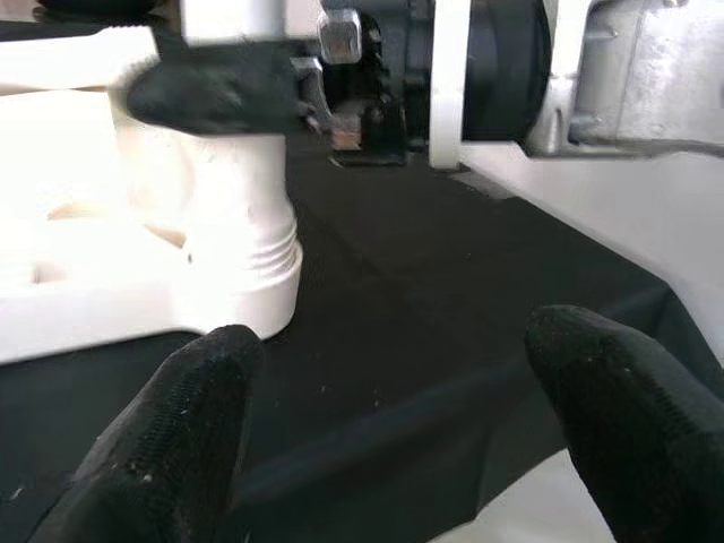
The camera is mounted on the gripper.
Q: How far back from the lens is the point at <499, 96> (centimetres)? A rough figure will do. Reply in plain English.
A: The depth is 13 centimeters.
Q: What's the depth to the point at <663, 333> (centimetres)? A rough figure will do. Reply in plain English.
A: Around 34 centimeters.
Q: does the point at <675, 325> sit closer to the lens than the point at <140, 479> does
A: no
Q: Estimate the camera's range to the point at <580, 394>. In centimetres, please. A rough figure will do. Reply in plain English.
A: 8 centimeters or so.
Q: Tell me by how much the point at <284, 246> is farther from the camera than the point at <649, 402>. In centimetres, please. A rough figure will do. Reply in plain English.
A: 17 centimeters farther.
